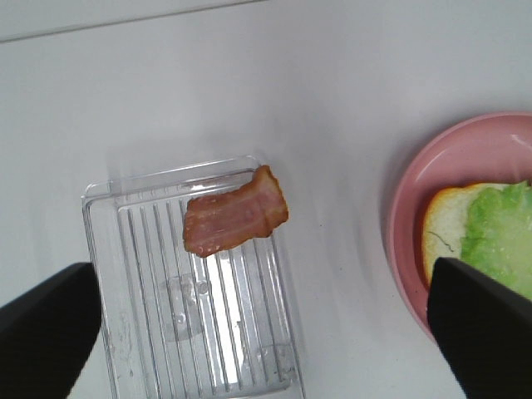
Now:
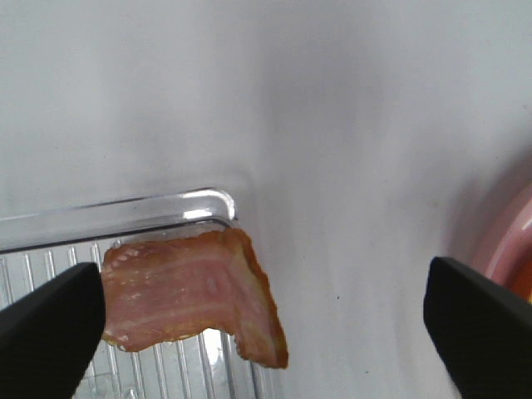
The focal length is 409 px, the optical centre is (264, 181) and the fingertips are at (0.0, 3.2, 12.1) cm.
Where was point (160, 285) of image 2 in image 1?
[219, 218]
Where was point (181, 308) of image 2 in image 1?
[232, 230]
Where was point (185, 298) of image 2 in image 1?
[234, 224]
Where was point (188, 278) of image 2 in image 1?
[235, 213]
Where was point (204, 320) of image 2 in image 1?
[245, 235]
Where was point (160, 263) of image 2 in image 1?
[219, 206]
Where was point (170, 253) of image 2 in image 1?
[224, 200]
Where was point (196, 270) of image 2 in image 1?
[239, 208]
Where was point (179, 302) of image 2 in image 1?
[231, 226]
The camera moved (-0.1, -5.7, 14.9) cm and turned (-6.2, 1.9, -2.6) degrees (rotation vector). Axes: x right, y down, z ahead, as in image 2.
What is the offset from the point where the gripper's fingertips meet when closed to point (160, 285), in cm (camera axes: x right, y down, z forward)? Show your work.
Match in image 1: (219, 218)
Lens distortion: small
Without the rotation = (219, 218) rotated by (6.2, -1.9, 2.6) degrees = (205, 171)
Shift in y = 171 - 285 = -114 px
Pixels from centre = 171 - 181 = -10 px
Depth = (focal length · move down - pixels from centre · move ahead) / shift = (409 · (-5.7) - (-10) · 14.9) / (-114) = (-2331.3 - (-149)) / (-114) = -2182.3 / (-114) = 19.1 cm
Right of the camera = (x - centre x) · depth / focal length = (160 - 264) · 19.1 / 409 = -4.9 cm
Down from the camera = (y - centre y) · depth / focal length = (285 - 181) · 19.1 / 409 = 4.9 cm
Offset = (right, down, depth) - fingertips = (-4.9, 4.9, 19.1) - (0.0, 3.2, 12.1) = (-4.9, 1.7, 7.0) cm
Would closing now pinch that exact spot? no
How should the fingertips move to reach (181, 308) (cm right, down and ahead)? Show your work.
Match in image 1: (232, 230)
Lens distortion: small
Without the rotation = (232, 230) rotated by (6.2, -1.9, 2.6) degrees = (217, 184)
Shift in y = 184 - 308 = -124 px
Pixels from centre = 184 - 181 = 3 px
Depth = (focal length · move down - pixels from centre · move ahead) / shift = (409 · (-5.7) - 3 · 14.9) / (-124) = (-2331.3 - 44.7) / (-124) = -2376 / (-124) = 19.2 cm
Right of the camera = (x - centre x) · depth / focal length = (181 - 264) · 19.2 / 409 = -3.9 cm
Down from the camera = (y - centre y) · depth / focal length = (308 - 181) · 19.2 / 409 = 6.0 cm
Offset = (right, down, depth) - fingertips = (-3.9, 6.0, 19.2) - (0.0, 3.2, 12.1) = (-3.9, 2.8, 7.1) cm
Would closing now pinch that exact spot? no
